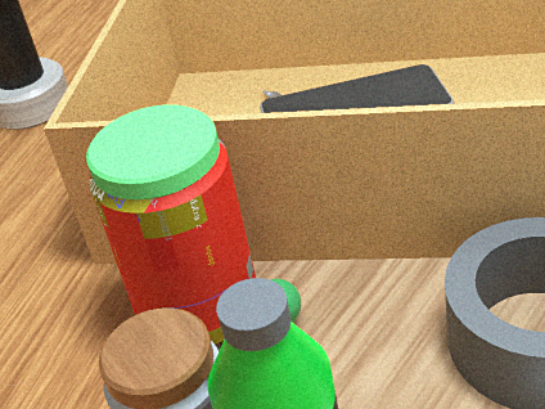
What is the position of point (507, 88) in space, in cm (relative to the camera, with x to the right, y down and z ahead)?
(19.6, -9.7, 73.7)

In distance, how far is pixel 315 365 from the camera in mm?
394

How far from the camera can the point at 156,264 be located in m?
0.52

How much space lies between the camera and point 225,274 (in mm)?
540

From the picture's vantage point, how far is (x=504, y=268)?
1.787 ft

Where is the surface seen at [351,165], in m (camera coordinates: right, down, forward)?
(0.050, -0.025, 0.560)

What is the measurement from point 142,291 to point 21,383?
0.11 m

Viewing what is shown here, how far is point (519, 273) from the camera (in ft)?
1.81

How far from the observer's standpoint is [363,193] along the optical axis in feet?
1.88

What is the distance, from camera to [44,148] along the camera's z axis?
2.568ft

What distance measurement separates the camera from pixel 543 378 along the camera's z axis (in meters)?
0.47

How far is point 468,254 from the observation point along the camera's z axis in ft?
1.74

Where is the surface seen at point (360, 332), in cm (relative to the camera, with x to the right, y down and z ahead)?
(5.5, 8.0, 56.0)
